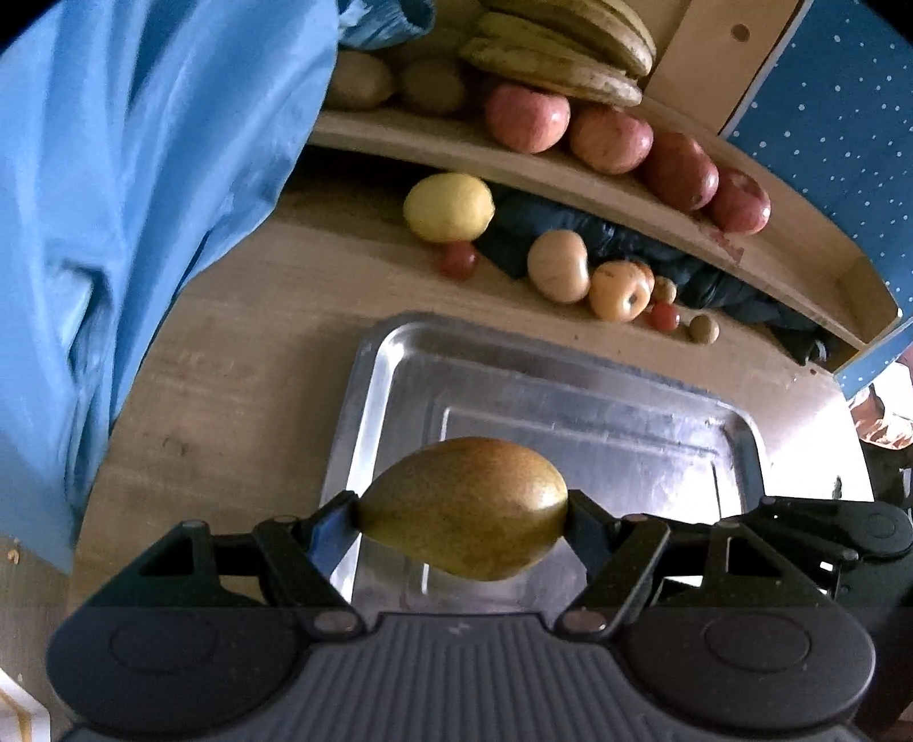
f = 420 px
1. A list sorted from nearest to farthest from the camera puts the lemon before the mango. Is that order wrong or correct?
wrong
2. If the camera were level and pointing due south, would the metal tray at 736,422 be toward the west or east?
west
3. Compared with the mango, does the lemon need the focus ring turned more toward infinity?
yes
